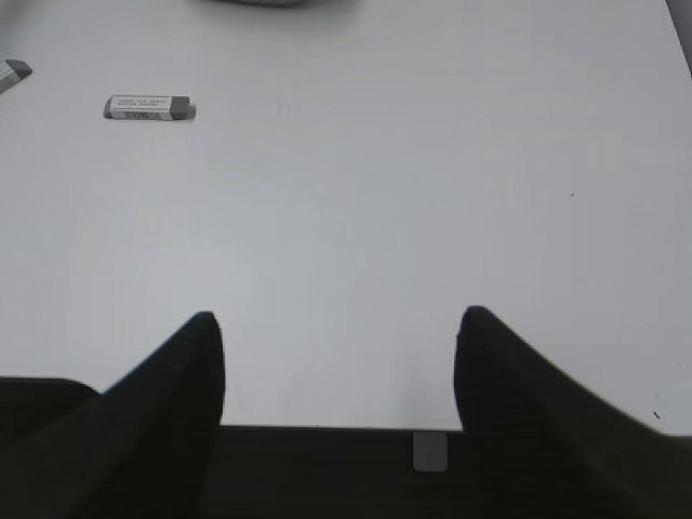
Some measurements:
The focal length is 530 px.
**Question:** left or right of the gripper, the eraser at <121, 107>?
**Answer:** Left, that's it.

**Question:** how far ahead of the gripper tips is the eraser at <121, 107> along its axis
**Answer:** Approximately 12 in.

